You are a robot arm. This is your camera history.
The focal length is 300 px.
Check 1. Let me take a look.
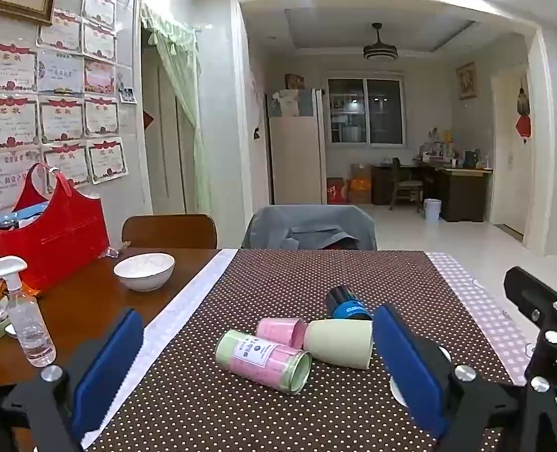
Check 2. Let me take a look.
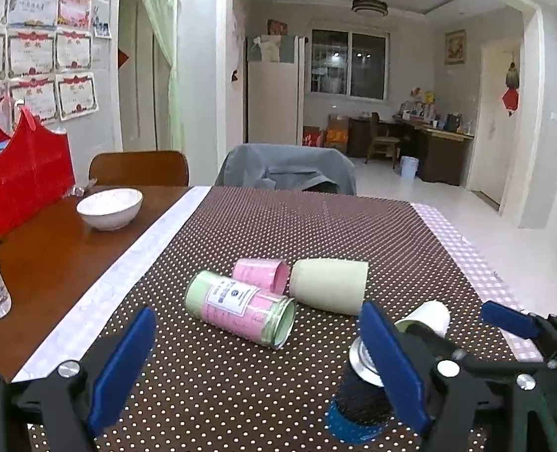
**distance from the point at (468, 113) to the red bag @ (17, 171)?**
470.4cm

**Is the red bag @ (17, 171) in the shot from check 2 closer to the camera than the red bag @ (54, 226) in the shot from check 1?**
Yes

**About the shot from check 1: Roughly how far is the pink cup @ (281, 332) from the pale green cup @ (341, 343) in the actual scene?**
10.0cm

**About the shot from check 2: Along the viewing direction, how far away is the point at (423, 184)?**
364.2cm

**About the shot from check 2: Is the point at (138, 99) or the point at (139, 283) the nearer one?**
The point at (139, 283)

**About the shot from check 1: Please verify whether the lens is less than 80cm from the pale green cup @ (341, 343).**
Yes

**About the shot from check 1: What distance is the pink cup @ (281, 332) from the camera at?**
47.9cm

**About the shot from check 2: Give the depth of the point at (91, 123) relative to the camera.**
120.8cm

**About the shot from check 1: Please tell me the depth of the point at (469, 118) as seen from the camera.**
384.5cm

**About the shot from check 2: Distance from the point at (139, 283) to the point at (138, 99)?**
217.8cm

